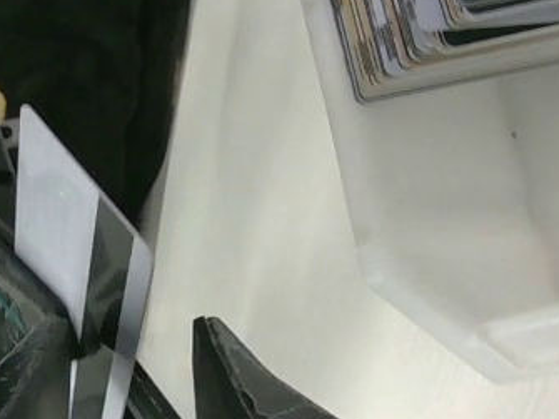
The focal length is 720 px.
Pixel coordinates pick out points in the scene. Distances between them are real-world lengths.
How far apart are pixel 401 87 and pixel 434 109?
2.8cm

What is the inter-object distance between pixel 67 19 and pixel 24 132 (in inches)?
13.72

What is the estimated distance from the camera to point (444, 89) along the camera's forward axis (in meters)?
0.28

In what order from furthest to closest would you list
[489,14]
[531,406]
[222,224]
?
[222,224] > [531,406] > [489,14]

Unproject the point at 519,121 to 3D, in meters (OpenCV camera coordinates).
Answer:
(0.089, -0.033, 0.300)

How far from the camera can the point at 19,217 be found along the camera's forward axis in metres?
0.17

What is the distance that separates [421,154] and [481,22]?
0.182ft

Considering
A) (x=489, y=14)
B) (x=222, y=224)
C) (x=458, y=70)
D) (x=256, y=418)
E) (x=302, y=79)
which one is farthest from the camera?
(x=222, y=224)

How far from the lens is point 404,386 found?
347mm

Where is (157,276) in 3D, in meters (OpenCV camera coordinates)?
(-0.096, 0.052, 0.559)

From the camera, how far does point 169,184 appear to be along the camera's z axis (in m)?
0.54

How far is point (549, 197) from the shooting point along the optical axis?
289 millimetres

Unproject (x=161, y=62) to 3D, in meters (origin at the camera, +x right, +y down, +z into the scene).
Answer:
(-0.086, -0.106, 0.518)

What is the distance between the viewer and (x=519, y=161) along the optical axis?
11.75 inches

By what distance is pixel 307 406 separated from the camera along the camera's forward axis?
0.320 ft

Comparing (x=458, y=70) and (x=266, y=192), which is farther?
(x=266, y=192)

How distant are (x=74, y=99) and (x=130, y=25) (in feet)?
0.21

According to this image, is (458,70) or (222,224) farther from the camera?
(222,224)

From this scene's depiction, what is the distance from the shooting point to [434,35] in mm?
232

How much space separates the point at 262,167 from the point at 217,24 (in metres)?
0.11

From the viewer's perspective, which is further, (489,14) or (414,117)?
(414,117)

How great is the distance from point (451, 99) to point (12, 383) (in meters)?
0.22

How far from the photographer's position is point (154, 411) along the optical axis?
55.7 centimetres
